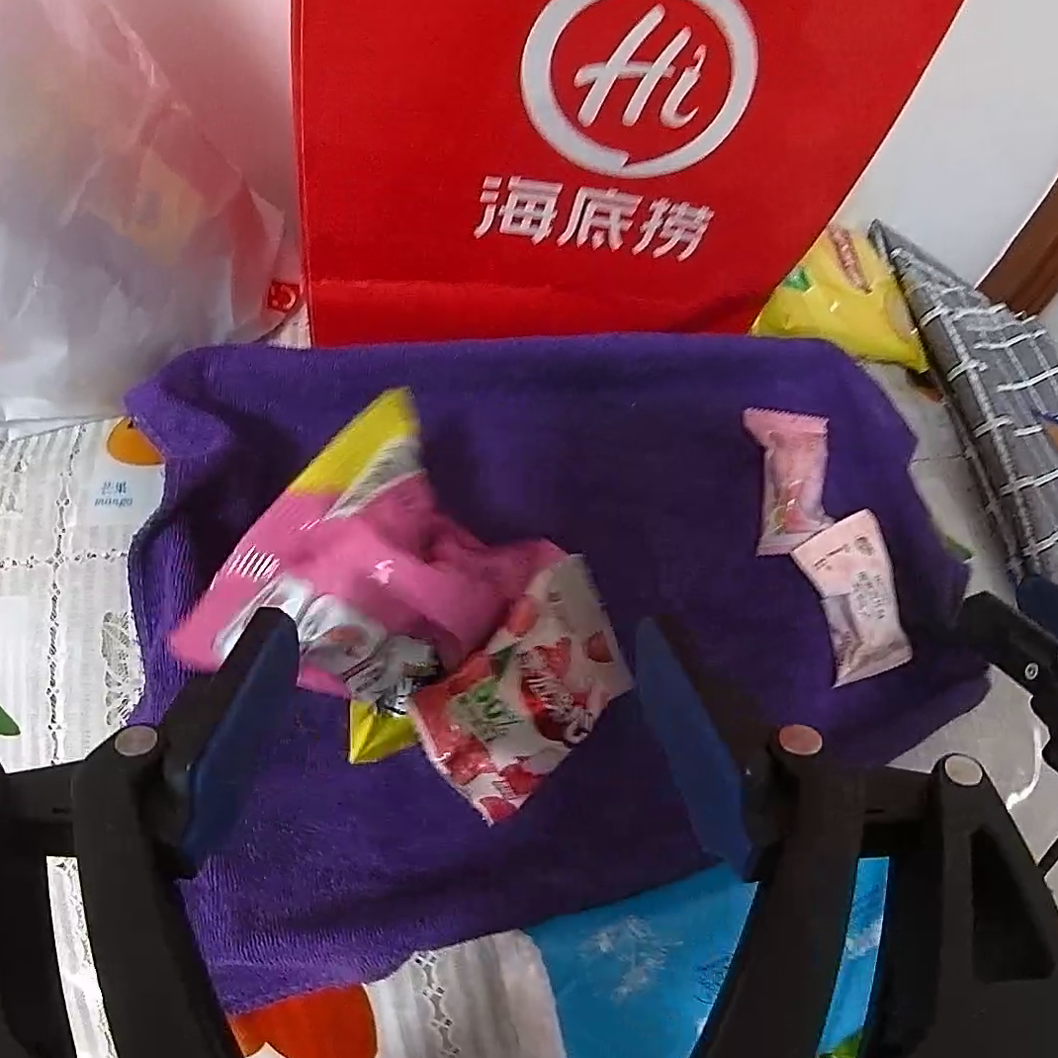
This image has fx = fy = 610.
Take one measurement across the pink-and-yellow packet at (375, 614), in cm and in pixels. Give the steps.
Real size: about 6.6 cm
Endpoints: (271, 504), (432, 674)
Size in pixels = sqrt((432 - 271)^2 + (674 - 504)^2) = 234 px
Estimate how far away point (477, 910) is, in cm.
13.9
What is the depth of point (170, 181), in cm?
18.7
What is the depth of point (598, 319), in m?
0.27
